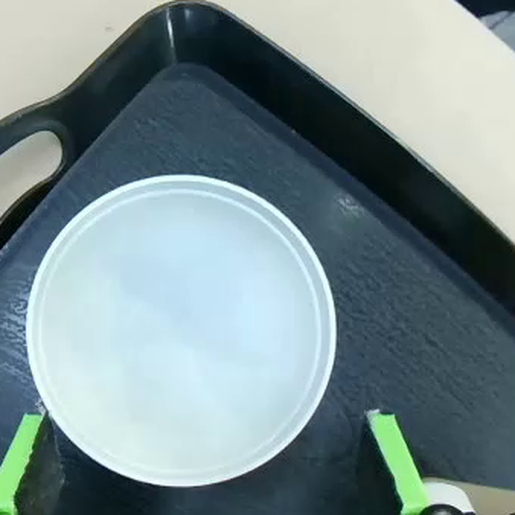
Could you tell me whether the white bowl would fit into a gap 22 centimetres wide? Yes
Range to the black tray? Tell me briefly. Close to 26.8 centimetres.
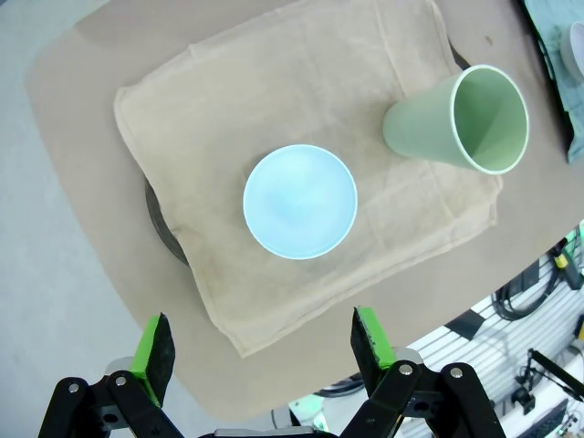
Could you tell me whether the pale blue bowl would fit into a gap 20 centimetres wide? Yes
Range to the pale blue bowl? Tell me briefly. Close to 36.9 centimetres.
